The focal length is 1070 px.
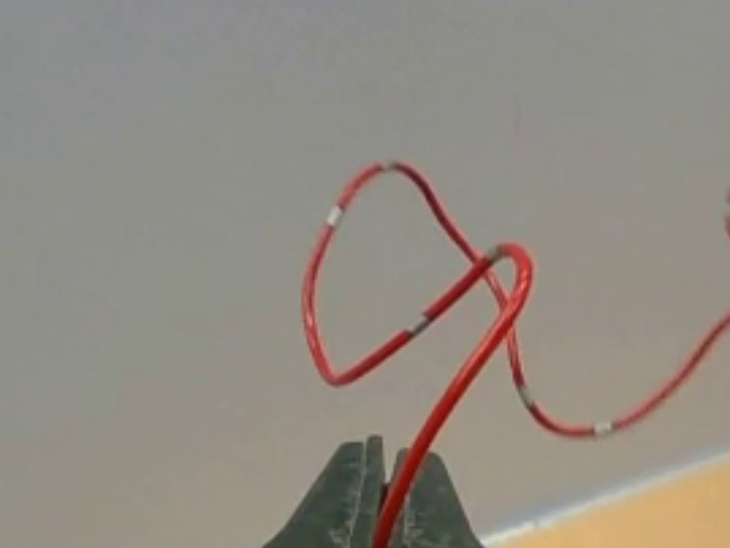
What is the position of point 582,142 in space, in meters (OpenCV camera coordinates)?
(0.136, -0.082, 0.664)

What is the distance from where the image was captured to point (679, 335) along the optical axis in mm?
764

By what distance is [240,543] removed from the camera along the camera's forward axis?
0.741 m

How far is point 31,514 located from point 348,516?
2.042 feet

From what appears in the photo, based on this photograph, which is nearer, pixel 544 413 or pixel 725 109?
pixel 725 109

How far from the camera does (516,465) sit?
78.0 centimetres

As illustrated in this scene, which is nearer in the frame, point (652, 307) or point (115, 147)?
point (115, 147)

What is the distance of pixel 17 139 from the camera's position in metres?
0.569

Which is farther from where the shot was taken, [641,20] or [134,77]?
[641,20]

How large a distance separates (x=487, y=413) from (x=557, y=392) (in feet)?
0.180

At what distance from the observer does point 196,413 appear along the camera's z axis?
2.235 ft

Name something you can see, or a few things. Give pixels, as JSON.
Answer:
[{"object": "red wire", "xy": [508, 267]}]

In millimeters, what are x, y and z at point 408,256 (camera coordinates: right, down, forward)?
(28, -10, 669)

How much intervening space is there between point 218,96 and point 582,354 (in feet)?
1.052

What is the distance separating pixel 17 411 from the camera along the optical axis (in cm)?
64.4

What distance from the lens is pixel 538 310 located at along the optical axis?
2.354ft

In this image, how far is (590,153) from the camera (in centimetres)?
67.0

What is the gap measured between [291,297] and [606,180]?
215 millimetres
